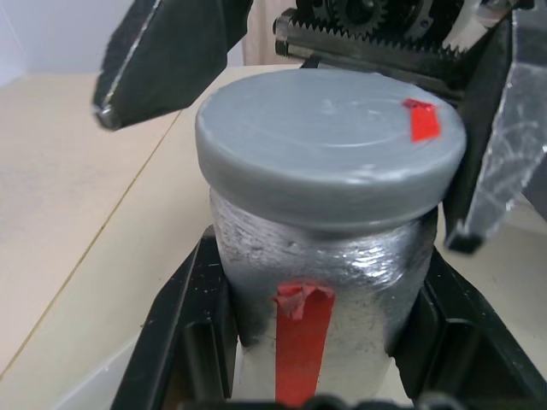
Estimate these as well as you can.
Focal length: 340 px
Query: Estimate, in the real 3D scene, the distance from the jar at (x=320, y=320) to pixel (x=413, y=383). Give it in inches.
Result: They're about 1.1 in apart.
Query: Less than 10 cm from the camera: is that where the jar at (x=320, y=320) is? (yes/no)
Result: yes
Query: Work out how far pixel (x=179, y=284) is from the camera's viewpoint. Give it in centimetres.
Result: The camera is 6.7 cm from pixel (x=179, y=284).
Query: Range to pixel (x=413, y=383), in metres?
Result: 0.068 m or so.
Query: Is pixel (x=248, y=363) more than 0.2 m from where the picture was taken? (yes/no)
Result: no
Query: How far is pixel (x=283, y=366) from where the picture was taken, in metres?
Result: 0.070 m from the camera.
